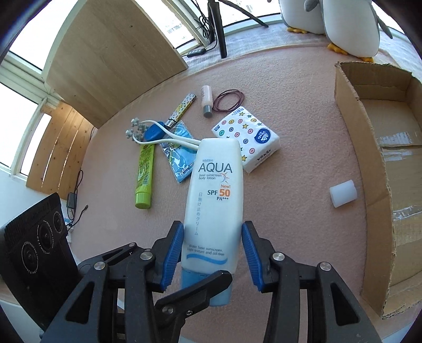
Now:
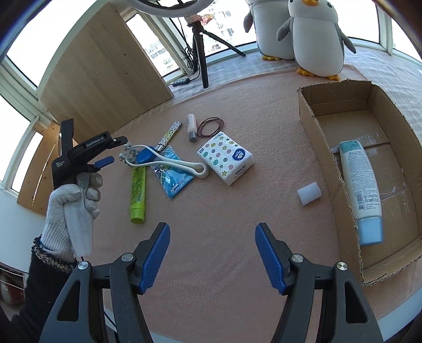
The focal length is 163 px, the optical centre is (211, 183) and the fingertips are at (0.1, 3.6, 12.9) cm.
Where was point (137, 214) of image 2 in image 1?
[143, 198]
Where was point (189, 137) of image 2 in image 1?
[203, 112]
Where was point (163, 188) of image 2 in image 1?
[172, 170]
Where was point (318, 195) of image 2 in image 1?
[354, 197]
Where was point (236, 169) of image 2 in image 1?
[258, 154]
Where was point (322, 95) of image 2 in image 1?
[363, 75]
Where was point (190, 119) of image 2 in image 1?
[205, 91]
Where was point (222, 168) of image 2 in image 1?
[241, 152]
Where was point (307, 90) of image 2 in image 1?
[346, 67]
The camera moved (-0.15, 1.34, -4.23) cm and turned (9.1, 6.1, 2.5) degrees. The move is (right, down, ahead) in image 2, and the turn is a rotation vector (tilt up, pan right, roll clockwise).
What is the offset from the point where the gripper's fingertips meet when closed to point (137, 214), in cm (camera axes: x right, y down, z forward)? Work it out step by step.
Match in image 1: (143, 198)
Lens distortion: too large to triangulate
Depth by eye ~ 26.9 cm
Right of the camera ~ -13.4 cm
Down from the camera ~ 5.6 cm
From the fingertips = (right, down, depth) - fingertips = (-13.4, 5.6, 26.9) - (0.1, 3.6, 12.9) = (-13.5, 2.0, 14.0) cm
Is that point where the fingertips would close? no
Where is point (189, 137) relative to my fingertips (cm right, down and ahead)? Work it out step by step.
Match in image 1: (203, 112)
Lens distortion: small
Corrected for the turn = (203, 112) rotated by (-9.1, -6.1, -2.5) degrees = (184, 141)
Shift in x = 184 - 189 = -5 px, too small to triangulate
Depth by eye ~ 30.1 cm
Right of the camera ~ -4.3 cm
Down from the camera ~ -8.7 cm
From the fingertips = (right, down, depth) - fingertips = (-4.3, -8.7, 30.1) - (0.1, 3.6, 12.9) = (-4.4, -12.3, 17.2) cm
Is that point where the fingertips would close? no
